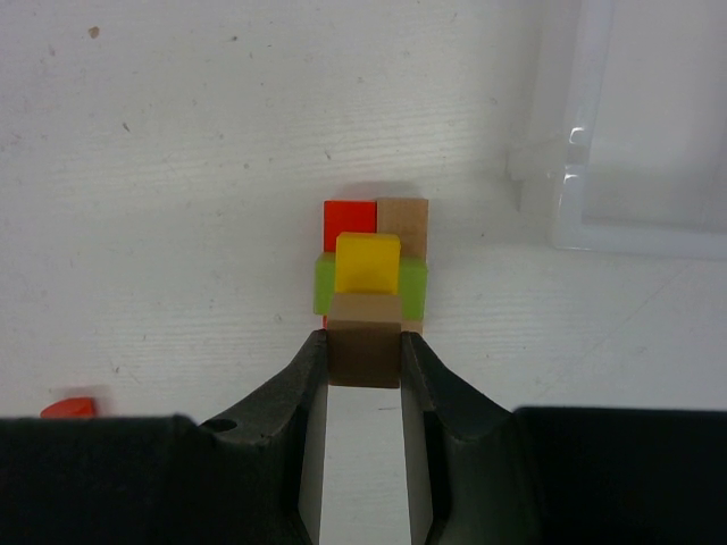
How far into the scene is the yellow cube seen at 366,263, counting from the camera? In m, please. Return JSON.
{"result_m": 0.169}
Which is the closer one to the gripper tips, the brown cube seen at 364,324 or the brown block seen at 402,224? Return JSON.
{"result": "brown cube"}
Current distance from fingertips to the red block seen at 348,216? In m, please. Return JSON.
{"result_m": 0.084}
